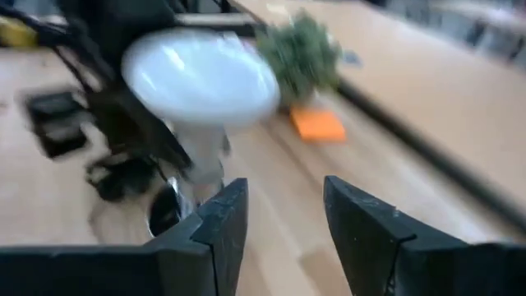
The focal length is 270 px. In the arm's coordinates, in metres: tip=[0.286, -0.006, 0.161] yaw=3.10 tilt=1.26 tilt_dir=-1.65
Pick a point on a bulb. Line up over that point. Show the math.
Bulb: pixel (199, 78)
Spot straight below the gripper: below the picture
Offset right in the picture ≈ -0.050 m
Offset up in the picture ≈ 0.077 m
Picture right, in the arm's axes = (cos(yaw), sin(yaw)) = (cos(3.10), sin(3.10)) = (-0.999, 0.042)
Picture up, in the arm's axes = (-sin(yaw), cos(yaw)) = (-0.042, -0.999)
Move = offset right · picture right + offset up · picture up = -0.050 · (-0.999, 0.042) + 0.077 · (-0.042, -0.999) = (0.047, -0.079) m
Goal = tip + move = (0.286, -0.006) + (0.047, -0.079) = (0.333, -0.085) m
Distance to move = √(0.047² + (-0.079)²) = 0.092 m
Lined up already (within 0.02 m)? 0.092 ≥ 0.02, so no
